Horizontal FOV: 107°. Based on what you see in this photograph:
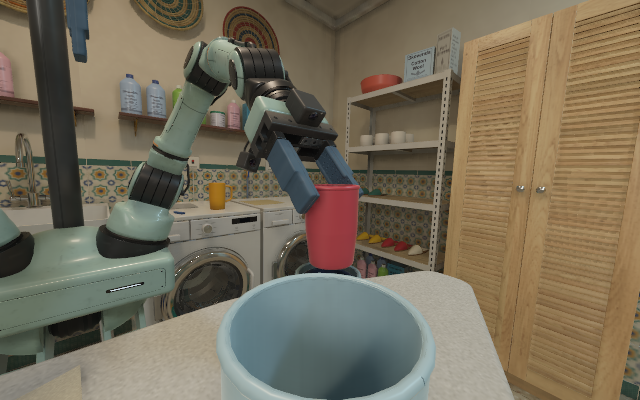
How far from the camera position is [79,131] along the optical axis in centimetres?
132.7

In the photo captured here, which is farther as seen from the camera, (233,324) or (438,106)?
(438,106)

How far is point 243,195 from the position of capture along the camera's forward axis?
79.04 inches

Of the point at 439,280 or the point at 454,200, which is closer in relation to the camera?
the point at 439,280

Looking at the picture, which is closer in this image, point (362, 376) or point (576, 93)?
point (362, 376)

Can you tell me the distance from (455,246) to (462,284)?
42.72 inches

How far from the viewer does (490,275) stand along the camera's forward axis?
126.7 cm

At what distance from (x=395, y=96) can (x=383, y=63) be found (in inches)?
18.46

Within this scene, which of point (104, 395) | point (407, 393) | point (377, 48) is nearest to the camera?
point (407, 393)

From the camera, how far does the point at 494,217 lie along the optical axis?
1.24 metres

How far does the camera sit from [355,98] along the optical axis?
6.260 ft

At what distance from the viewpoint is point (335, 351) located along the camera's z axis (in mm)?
131

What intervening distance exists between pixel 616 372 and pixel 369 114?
6.917ft

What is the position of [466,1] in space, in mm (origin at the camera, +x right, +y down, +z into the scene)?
(996, -1349, 1616)

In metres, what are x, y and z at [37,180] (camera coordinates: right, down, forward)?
(-1.475, -0.102, 1.242)

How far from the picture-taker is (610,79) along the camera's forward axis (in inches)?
36.92

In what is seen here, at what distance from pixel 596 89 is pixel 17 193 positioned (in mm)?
2692

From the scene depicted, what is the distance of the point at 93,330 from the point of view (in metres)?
1.45

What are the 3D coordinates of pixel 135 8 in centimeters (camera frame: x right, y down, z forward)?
(-111.0, -115.2, 143.1)

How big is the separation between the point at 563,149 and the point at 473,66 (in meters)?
0.59

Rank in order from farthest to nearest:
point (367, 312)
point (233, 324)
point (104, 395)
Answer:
point (104, 395), point (367, 312), point (233, 324)

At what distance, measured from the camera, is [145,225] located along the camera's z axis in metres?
0.58

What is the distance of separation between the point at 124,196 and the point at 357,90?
2087 millimetres
